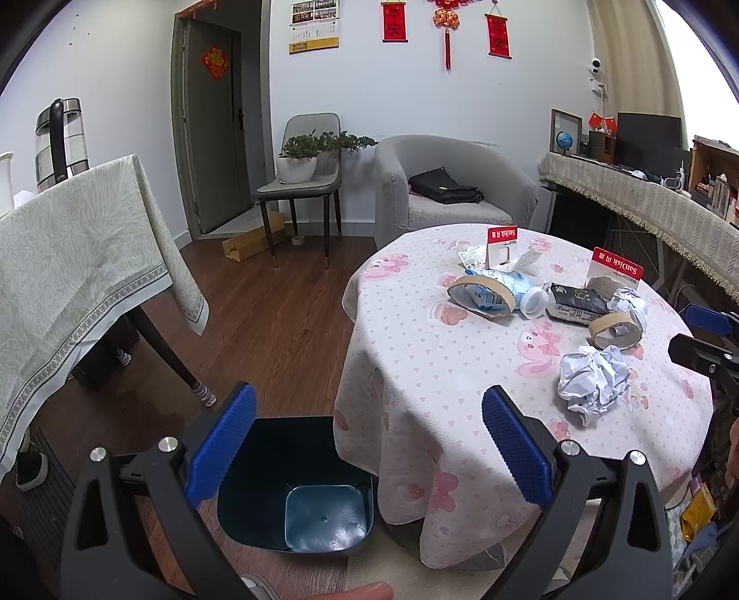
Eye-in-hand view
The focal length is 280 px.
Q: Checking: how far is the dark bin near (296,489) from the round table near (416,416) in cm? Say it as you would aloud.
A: Fifty-six centimetres.
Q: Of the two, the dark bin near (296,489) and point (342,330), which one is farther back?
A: Point (342,330).
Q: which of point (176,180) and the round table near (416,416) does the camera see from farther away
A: Point (176,180).
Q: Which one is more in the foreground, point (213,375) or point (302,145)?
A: Point (213,375).
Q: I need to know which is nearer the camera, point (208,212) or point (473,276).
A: Point (473,276).
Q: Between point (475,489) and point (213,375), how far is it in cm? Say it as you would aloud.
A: Ninety-four centimetres.
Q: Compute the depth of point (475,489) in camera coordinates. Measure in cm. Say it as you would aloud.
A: Fourteen centimetres.
